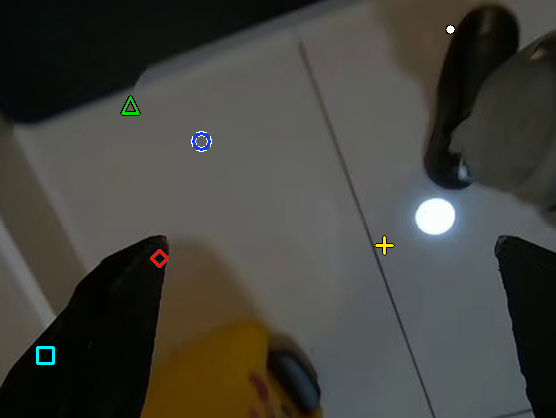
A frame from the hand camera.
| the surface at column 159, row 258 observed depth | 10.8 centimeters |
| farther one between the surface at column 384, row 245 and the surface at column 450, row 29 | The surface at column 384, row 245 |
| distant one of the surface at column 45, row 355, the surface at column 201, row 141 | The surface at column 201, row 141 |
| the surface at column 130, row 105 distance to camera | 66.0 centimeters |
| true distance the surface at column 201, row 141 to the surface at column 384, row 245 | 25.2 centimeters |
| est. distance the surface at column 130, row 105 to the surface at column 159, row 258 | 58.7 centimeters |
